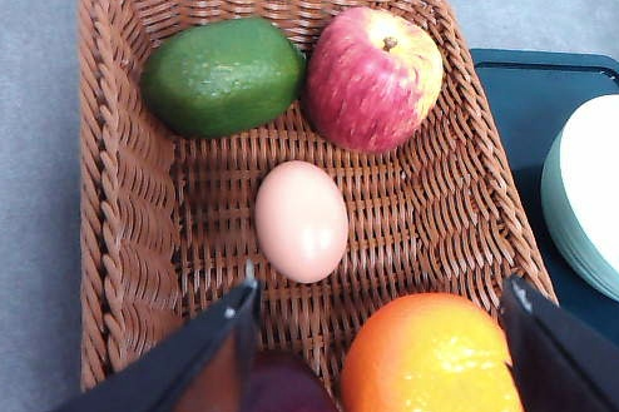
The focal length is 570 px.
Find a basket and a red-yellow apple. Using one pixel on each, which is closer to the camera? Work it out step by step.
Basket: pixel (436, 212), depth ≈ 31.6 cm
Red-yellow apple: pixel (375, 70), depth ≈ 27.5 cm
Compare the depths: 27.5 < 31.6
Closer: red-yellow apple
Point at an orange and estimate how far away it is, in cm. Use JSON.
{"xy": [427, 390], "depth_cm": 22.2}
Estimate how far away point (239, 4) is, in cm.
31.4
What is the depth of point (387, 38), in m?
0.292
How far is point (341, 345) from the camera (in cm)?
28.2
